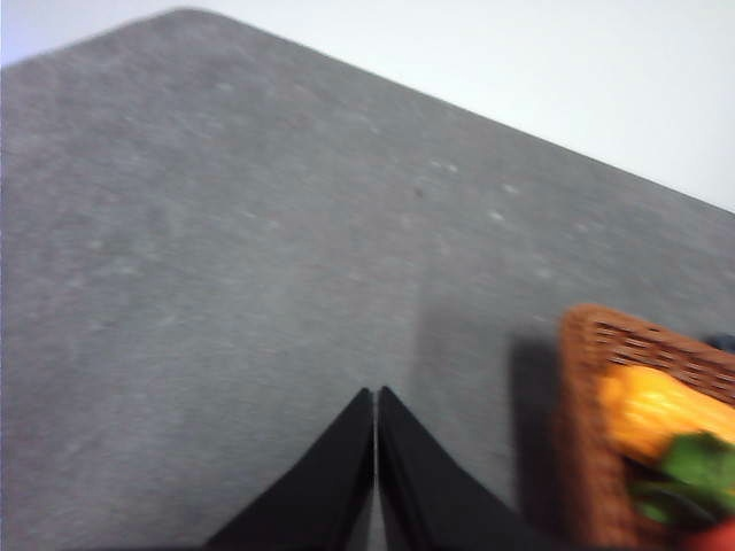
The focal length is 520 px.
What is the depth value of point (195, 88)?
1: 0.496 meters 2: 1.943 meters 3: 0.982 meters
1
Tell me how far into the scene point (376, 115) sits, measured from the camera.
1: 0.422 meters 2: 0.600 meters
2
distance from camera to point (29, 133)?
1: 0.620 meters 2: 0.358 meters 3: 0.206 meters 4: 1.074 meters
2
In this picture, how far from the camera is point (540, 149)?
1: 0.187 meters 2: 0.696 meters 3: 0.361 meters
2
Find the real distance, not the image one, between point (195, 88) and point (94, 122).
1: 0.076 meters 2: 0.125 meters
2
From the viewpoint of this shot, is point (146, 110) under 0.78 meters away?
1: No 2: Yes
2
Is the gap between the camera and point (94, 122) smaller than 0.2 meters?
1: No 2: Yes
1
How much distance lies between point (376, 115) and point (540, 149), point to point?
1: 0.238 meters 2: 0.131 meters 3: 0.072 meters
1
